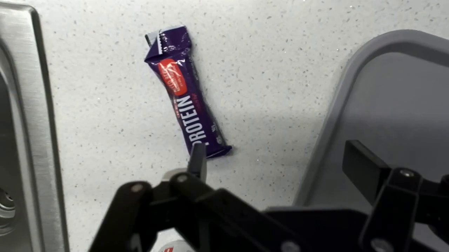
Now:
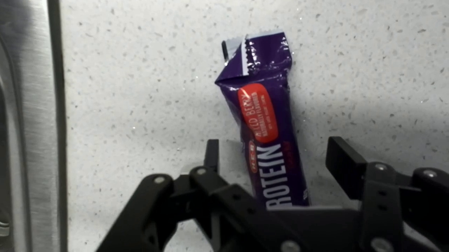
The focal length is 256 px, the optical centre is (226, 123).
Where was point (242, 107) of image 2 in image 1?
[162, 74]
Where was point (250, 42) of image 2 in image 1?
[163, 34]
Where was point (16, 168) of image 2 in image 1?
[20, 136]
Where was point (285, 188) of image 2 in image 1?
[199, 125]
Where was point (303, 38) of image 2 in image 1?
[198, 28]
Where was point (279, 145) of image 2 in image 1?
[189, 96]
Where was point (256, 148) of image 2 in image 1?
[176, 100]
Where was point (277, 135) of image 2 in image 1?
[186, 90]
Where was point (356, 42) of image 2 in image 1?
[232, 28]
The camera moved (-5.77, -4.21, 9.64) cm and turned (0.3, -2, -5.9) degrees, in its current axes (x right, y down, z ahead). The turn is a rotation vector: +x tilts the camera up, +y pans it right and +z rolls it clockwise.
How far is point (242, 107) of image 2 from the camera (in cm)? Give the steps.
Same point in image 1: (162, 74)
Lens distortion: small
Without the rotation = (162, 74) rotated by (-0.3, 2, 5.9) degrees = (177, 70)
Parallax in x = 177 - 242 = -65 px
Pixels from centre = 177 - 226 = -49 px
Depth = (focal length * move right - pixels from centre * move ahead) / parallax = (256 * (-5.77) - (-49) * 9.64) / (-65) = (-1477.12 - (-472.36)) / (-65) = -1004.76 / (-65) = 15.5 cm
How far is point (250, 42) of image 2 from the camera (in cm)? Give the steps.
Same point in image 1: (163, 34)
Lens distortion: small
Without the rotation = (163, 34) rotated by (-0.3, 2, 5.9) degrees = (182, 31)
Parallax in x = 182 - 250 = -68 px
Pixels from centre = 182 - 226 = -44 px
Depth = (focal length * move right - pixels from centre * move ahead) / parallax = (256 * (-5.77) - (-44) * 9.64) / (-68) = (-1477.12 - (-424.16)) / (-68) = -1052.96 / (-68) = 15.5 cm
